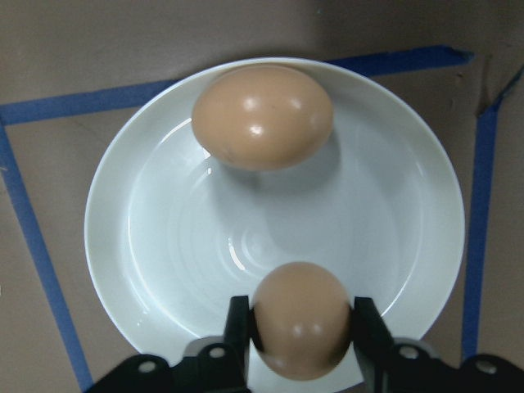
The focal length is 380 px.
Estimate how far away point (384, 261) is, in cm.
20.4
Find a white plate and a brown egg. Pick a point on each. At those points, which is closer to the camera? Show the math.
White plate: at (409, 245), depth ≈ 19.9 cm
Brown egg: at (302, 316), depth ≈ 13.6 cm
Depths: 13.6 < 19.9
Closer: brown egg
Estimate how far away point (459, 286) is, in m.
0.214
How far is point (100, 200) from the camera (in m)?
0.182
